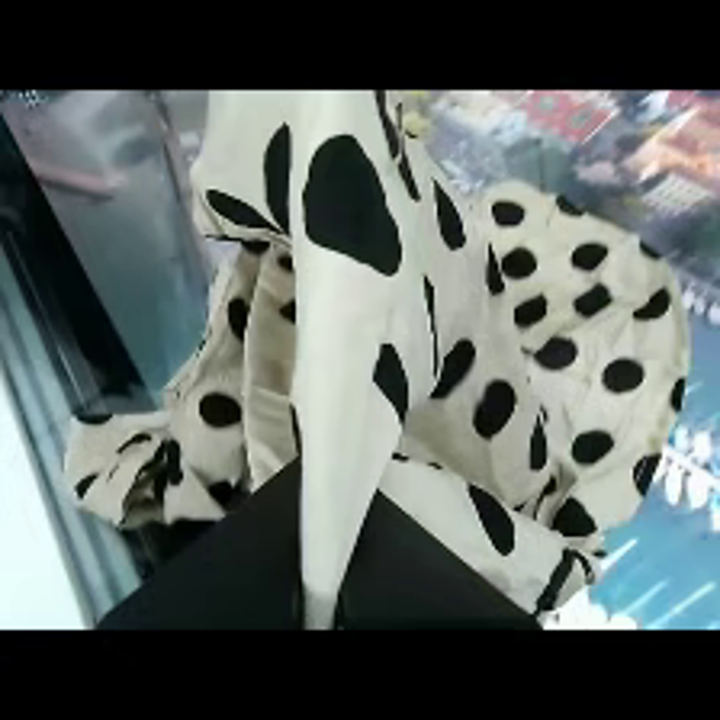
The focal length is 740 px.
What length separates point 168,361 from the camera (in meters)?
0.583

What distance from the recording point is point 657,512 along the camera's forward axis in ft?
1.341

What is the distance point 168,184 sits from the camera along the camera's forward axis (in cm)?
68.9

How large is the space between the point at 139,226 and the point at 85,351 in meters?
0.135

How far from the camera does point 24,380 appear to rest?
2.073 feet

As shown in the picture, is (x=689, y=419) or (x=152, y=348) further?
(x=152, y=348)

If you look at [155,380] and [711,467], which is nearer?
[711,467]

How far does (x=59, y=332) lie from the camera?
64.0 cm

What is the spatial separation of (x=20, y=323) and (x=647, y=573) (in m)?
0.546

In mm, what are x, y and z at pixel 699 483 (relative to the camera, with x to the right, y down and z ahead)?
(215, 47, 411)

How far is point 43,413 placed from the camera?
1.994 feet

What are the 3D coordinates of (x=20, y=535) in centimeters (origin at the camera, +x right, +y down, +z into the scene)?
(-21.6, 10.0, 54.7)

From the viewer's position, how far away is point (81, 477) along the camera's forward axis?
0.504 metres

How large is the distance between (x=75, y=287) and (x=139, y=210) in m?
0.095

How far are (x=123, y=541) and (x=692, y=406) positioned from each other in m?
0.376

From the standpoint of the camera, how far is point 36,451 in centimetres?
58.7

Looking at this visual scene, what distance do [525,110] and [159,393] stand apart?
379 millimetres

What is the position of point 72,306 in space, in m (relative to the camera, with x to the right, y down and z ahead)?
(-0.212, -0.082, 0.650)

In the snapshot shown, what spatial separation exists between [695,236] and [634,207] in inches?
1.91

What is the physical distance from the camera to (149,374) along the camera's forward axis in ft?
1.909
